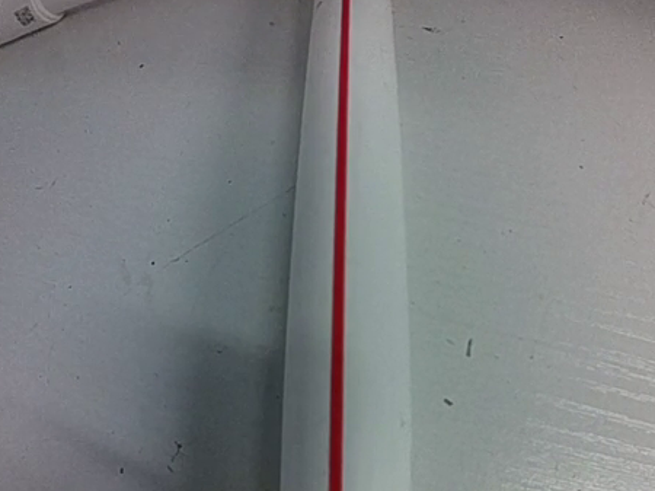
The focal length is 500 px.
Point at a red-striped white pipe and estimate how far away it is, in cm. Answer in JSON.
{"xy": [345, 482], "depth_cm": 8.9}
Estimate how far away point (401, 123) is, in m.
0.136
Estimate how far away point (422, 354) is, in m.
0.110
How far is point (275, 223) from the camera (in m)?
0.129
